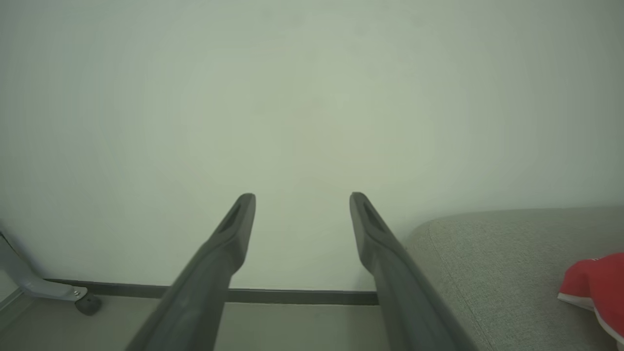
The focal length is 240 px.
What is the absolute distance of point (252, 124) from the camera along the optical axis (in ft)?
1.37

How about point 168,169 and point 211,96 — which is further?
point 168,169

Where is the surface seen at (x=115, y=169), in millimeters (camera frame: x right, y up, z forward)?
(-409, 49, 483)

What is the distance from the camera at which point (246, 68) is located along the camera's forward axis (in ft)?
1.24

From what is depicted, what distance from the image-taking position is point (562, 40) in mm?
319

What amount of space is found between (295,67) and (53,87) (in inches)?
17.66

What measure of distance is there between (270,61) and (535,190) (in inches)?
20.68

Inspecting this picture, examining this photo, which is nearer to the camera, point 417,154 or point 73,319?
point 417,154

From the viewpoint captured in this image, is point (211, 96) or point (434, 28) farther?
point (211, 96)

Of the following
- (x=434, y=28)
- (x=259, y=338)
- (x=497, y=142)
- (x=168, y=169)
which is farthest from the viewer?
(x=259, y=338)

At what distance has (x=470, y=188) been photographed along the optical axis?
1.456 feet

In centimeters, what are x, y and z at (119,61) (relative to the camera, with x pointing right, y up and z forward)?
(-32.2, 22.0, 38.2)

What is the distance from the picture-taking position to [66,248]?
0.61 metres

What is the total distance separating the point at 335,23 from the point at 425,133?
0.22m

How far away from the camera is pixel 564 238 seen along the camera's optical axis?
0.988ft

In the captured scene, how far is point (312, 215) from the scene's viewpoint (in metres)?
0.50

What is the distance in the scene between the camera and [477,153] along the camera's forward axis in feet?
1.35

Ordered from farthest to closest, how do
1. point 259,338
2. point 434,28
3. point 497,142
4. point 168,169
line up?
point 259,338 → point 168,169 → point 497,142 → point 434,28

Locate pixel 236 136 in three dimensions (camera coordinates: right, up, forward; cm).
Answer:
(-14.0, 10.3, 43.2)

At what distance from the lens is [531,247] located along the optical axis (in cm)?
29.6

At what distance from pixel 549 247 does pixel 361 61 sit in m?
0.36

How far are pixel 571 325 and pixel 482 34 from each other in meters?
0.37

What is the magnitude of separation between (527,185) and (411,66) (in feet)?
1.03
